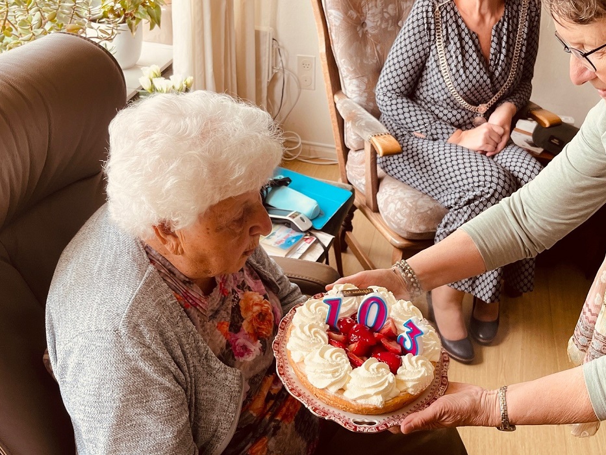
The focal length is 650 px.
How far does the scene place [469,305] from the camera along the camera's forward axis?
2714 mm

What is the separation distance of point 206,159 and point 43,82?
1.15ft

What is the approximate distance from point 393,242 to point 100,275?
4.85 feet

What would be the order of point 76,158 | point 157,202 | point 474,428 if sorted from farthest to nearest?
point 474,428 → point 76,158 → point 157,202

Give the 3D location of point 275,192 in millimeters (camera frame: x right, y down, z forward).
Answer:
(-90, -117, 2170)

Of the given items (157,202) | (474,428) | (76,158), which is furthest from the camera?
(474,428)

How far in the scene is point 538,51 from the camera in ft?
10.4

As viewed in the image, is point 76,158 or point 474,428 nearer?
point 76,158

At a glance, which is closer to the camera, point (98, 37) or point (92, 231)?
point (92, 231)

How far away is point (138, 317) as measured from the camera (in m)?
1.02

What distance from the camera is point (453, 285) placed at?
2367mm

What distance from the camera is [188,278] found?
116 cm

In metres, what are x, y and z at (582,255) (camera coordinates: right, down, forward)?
(1.28, 0.13, 2.94)

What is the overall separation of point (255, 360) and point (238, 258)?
0.23 metres

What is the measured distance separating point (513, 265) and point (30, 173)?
1794 millimetres

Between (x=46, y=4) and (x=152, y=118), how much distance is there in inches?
51.2

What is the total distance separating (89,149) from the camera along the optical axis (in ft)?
4.29

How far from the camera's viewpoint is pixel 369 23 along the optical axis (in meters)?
2.64

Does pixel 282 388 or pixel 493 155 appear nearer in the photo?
pixel 282 388

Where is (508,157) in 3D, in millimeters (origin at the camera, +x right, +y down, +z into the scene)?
(775, -263, 2408)

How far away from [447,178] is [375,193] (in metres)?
0.27

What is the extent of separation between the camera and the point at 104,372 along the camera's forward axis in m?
0.99

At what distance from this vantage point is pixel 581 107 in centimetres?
323
